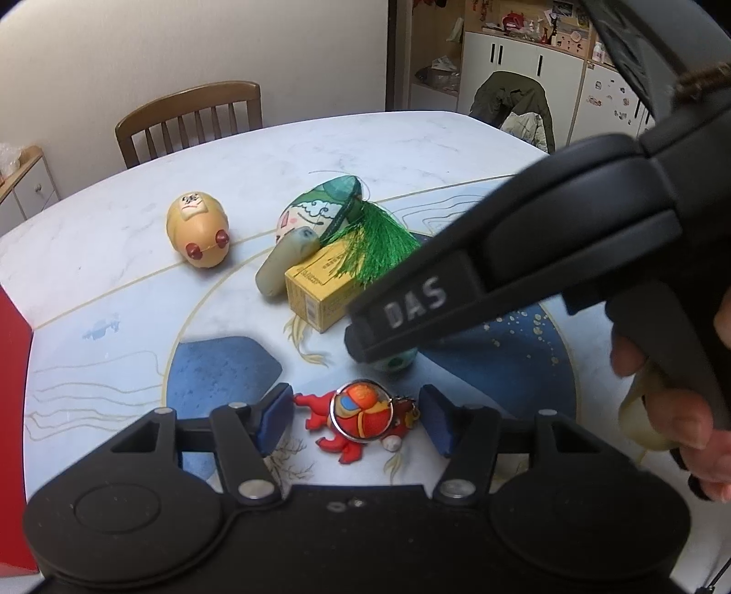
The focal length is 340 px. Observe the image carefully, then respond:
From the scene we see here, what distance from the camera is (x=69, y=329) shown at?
7.65 inches

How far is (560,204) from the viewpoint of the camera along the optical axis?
1.72 inches

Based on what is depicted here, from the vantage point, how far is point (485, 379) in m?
0.176

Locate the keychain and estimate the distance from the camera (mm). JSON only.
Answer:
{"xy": [363, 421], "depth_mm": 145}

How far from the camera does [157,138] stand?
0.794m

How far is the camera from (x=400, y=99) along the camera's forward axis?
8.676ft

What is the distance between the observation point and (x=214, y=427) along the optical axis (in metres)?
0.085

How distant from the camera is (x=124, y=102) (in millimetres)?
707

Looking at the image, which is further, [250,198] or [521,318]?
[250,198]

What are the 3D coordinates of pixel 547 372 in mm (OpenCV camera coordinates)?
(112, 36, 178)

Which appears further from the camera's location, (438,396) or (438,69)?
(438,69)

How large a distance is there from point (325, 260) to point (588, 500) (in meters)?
0.170

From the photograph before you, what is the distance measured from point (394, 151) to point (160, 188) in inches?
11.51

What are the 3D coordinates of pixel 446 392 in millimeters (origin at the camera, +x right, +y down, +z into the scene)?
(45, 42, 171)

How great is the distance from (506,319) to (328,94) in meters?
1.177

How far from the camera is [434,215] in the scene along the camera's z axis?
0.944 ft

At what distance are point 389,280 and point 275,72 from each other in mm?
1181

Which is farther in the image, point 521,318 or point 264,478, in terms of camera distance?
point 521,318
